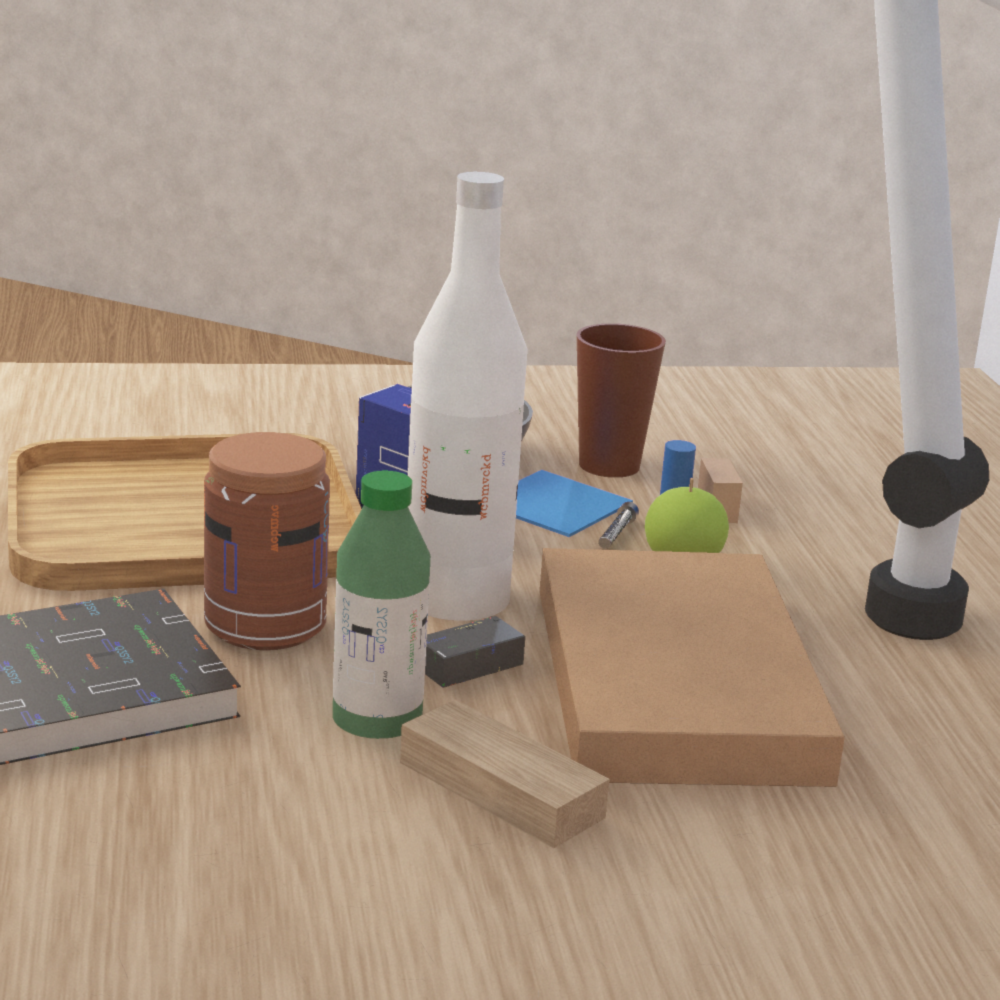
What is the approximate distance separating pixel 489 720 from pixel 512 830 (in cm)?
8.2

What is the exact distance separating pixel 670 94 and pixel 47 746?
3.13 metres

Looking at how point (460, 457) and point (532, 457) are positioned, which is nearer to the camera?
point (460, 457)

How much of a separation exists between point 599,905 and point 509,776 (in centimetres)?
9.9

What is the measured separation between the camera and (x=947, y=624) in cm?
131.0

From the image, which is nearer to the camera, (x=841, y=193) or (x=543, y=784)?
(x=543, y=784)

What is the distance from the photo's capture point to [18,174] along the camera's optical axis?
4.77m

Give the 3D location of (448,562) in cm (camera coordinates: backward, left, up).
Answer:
(-128.1, 3.5, -4.3)

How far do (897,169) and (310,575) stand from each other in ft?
1.53

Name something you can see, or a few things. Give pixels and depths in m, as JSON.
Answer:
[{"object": "jar", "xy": [266, 540], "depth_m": 1.203}, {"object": "bottle", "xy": [381, 613], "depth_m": 1.113}]

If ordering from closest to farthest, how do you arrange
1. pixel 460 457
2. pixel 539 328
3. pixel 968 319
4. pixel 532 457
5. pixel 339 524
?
pixel 460 457, pixel 339 524, pixel 532 457, pixel 968 319, pixel 539 328

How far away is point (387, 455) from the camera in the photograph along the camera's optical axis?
4.688ft

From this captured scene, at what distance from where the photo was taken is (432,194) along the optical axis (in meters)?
4.31

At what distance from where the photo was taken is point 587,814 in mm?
1066

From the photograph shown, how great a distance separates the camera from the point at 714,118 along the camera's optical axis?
3983mm

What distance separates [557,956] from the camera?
961mm

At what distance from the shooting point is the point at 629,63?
4.02m

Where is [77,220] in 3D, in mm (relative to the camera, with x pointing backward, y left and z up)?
(-4741, 1063, 703)
